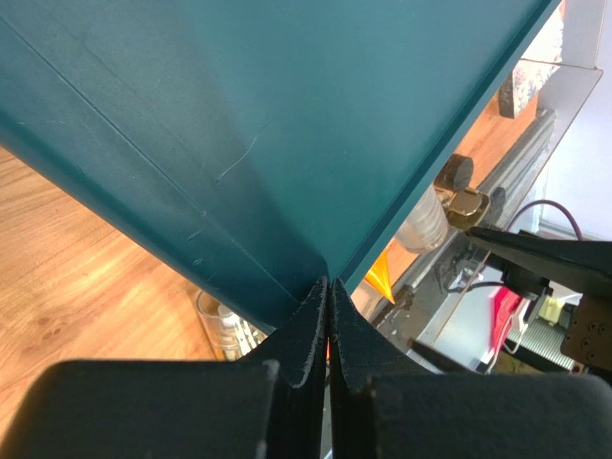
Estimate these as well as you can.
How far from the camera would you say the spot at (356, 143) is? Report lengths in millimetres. Looks like 146 millimetres.
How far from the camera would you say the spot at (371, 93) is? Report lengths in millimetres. Looks like 145 millimetres.
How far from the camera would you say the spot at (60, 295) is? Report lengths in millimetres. Looks like 249 millimetres.
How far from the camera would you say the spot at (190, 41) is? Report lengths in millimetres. Looks like 101 millimetres.
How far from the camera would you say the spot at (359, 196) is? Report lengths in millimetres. Looks like 155 millimetres.
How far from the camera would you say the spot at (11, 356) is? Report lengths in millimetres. Looks like 243 millimetres.
